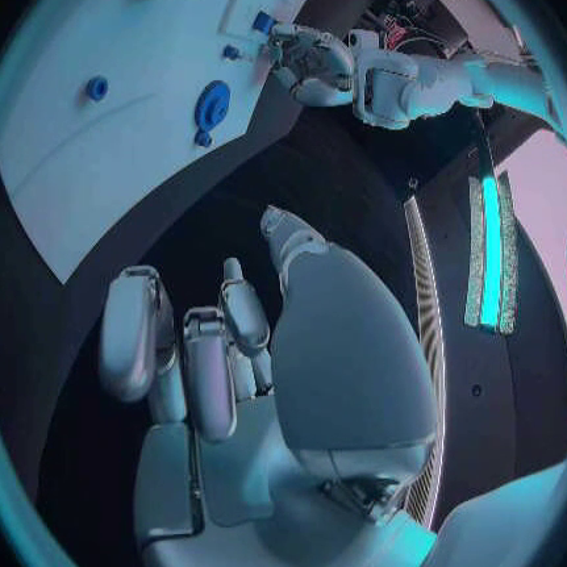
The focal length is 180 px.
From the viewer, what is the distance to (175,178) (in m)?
0.238

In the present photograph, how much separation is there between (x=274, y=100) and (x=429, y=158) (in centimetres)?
280.6

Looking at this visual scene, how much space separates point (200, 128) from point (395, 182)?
2.992m

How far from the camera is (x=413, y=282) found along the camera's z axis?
1626mm

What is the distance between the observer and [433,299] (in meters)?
1.315

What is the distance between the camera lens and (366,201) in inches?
62.89

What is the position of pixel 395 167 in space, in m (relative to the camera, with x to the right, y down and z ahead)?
(1.667, -1.404, 2.157)

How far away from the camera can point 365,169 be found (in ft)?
6.345

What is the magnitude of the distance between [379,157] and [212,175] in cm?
273.5

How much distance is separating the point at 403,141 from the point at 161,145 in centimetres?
291.5

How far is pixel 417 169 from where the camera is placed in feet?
6.591

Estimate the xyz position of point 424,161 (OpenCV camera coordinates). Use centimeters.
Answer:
(204.4, -145.2, 189.2)

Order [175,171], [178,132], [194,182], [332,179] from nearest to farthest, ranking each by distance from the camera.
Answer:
1. [178,132]
2. [175,171]
3. [194,182]
4. [332,179]

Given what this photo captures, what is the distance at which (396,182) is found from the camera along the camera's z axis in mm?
2277

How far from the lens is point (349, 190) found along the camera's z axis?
149.5 centimetres

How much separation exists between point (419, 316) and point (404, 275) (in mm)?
359

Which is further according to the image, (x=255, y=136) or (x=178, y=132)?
(x=255, y=136)

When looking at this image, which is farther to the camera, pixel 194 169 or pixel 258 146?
pixel 258 146

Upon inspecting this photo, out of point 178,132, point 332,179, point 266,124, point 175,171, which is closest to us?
point 178,132

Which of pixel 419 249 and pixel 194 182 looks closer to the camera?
pixel 194 182

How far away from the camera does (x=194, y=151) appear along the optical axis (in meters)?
0.229

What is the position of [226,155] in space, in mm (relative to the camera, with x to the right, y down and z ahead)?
(-127, -231, 353)

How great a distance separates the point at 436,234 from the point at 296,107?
6.544ft
